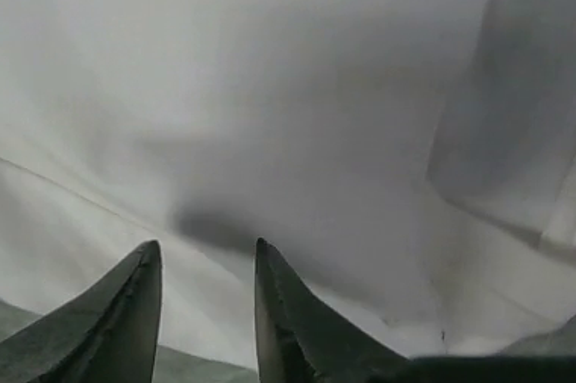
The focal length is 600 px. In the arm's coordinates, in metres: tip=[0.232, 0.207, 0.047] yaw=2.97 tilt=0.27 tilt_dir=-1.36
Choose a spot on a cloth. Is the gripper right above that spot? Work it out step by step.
Cloth: at (31, 49)
Going straight down, the gripper lands at: (220, 189)
Error right in the image ≈ -0.050 m
Error up in the image ≈ 0.040 m
Image right, in the arm's axes = (cos(yaw), sin(yaw)) = (cos(2.97), sin(2.97)) = (-0.985, 0.171)
Image up, in the arm's axes = (-sin(yaw), cos(yaw)) = (-0.171, -0.985)
Move = error right × image right + error up × image up = -0.050 × (-0.985, 0.171) + 0.040 × (-0.171, -0.985) = (0.042, -0.048) m
Target = tip + move = (0.232, 0.207) + (0.042, -0.048) = (0.274, 0.159) m
Length of the move = √(0.042² + (-0.048)²) = 0.064 m
Lined up (within 0.02 m)? 0.064 ≥ 0.02, so no
